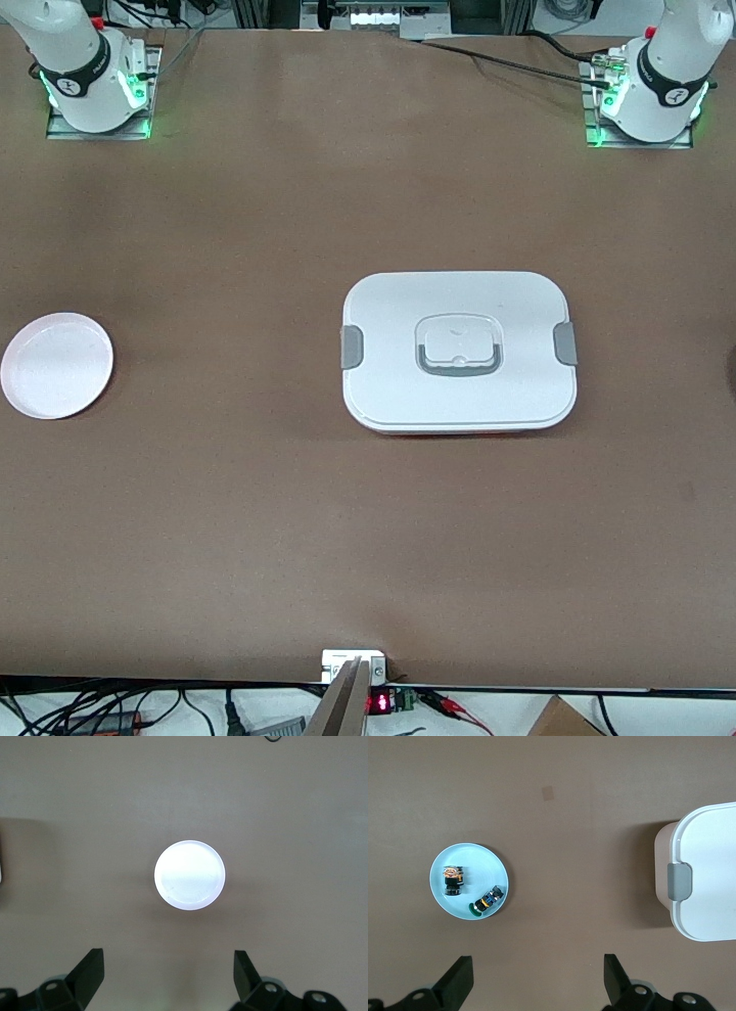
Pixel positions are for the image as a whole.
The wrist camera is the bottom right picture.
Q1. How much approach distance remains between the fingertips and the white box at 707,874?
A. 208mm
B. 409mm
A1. A.

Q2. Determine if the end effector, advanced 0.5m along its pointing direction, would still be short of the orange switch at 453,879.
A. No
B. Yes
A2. A.

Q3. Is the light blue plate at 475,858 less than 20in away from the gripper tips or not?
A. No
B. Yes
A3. B.

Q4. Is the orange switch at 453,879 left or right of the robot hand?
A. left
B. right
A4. A.

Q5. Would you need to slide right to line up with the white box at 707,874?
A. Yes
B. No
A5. A.

